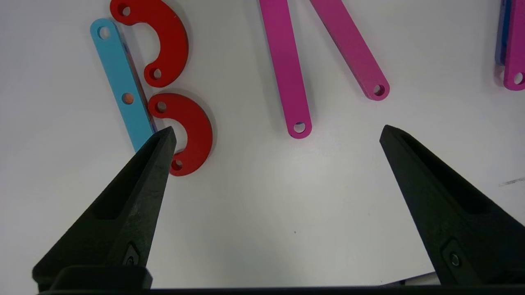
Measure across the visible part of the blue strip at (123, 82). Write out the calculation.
True size ≈ 2.2 cm
Opposite edges: (110, 87), (135, 78)
Size in pixels = √((135 - 110)² + (87 - 78)²) = 27 px
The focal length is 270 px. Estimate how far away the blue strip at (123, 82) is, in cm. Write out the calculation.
Distance from the camera = focal length × true size / size in pixels = 270 × 2.2 / 27 = 22.0 cm
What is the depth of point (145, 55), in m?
0.21
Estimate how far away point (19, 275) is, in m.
0.27
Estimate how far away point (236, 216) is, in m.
0.25
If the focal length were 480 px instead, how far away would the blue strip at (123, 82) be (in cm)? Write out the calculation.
Distance from the camera = focal length × true size / size in pixels = 480 × 2.2 / 27 = 39.1 cm
